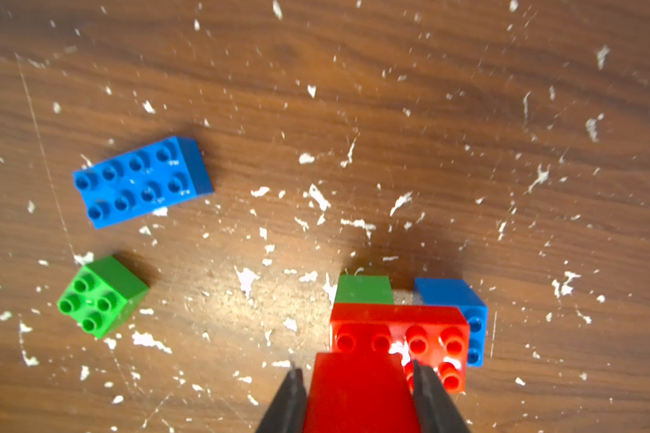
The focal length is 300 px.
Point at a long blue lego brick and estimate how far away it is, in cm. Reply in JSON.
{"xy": [153, 177], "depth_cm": 16.4}
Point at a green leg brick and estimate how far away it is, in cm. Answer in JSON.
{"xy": [106, 291], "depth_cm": 17.5}
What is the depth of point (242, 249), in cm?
18.8
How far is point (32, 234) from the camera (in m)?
0.190
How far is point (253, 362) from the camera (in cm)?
20.0
